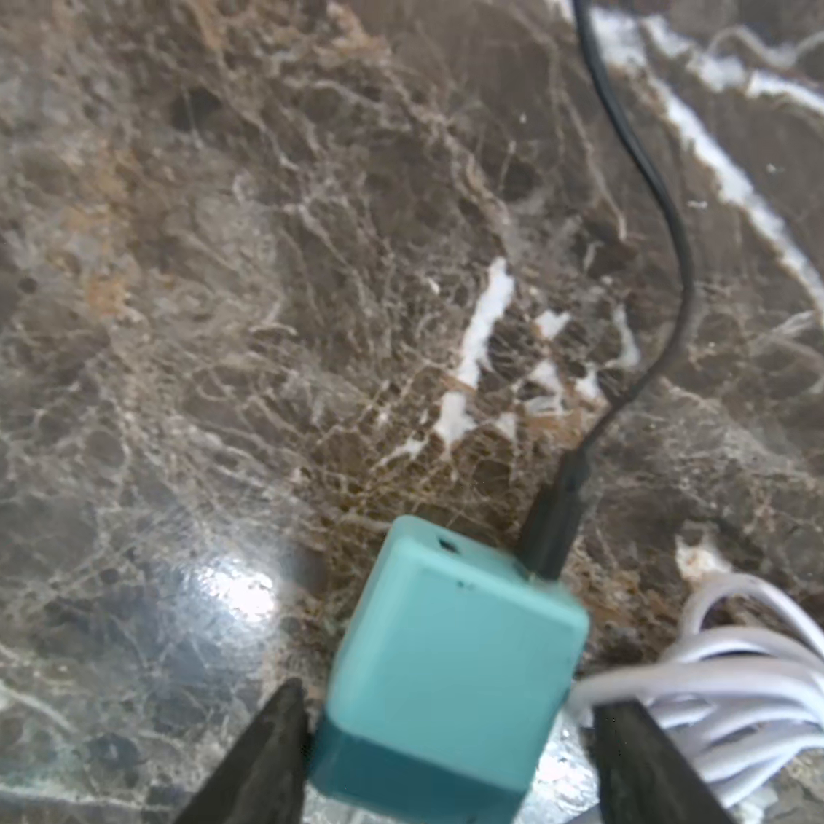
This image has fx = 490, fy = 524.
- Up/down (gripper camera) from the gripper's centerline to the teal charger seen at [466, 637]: up
